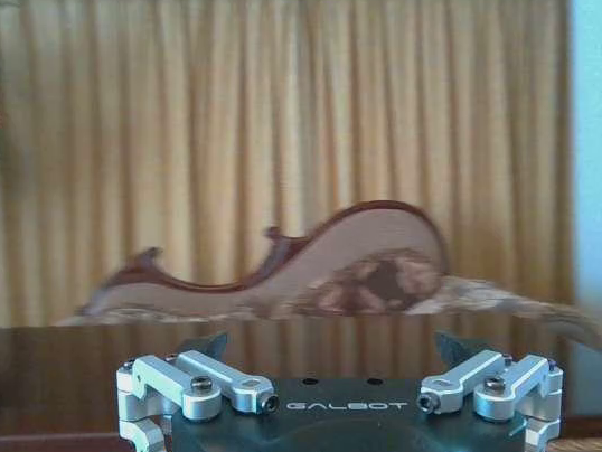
[INFO] the spot at pixel [520, 151] camera distance: 2.63 m
[INFO] the spot at pixel [563, 77] depth value: 2.58 m
[INFO] measured depth of the spot at pixel [220, 53]: 2.56 m
[INFO] distance from camera to the spot at pixel [215, 137]: 2.57 m
